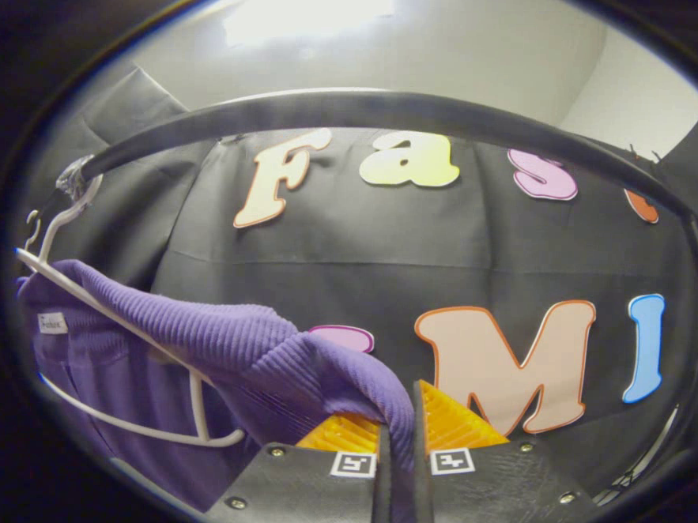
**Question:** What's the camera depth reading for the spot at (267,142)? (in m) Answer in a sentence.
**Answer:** The photo places the spot at (267,142) at a depth of 0.787m.

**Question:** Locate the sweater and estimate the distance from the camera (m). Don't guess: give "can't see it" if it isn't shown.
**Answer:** (230,348), 0.109m

